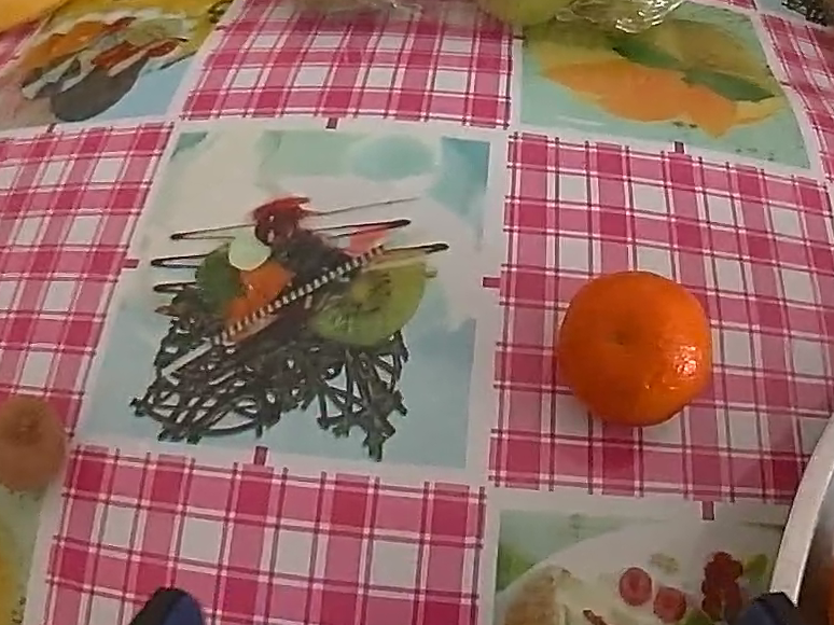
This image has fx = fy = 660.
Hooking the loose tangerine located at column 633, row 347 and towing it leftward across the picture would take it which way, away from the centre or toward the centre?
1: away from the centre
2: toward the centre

2: toward the centre

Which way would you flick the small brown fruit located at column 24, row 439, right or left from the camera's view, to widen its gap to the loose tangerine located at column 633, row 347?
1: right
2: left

2: left

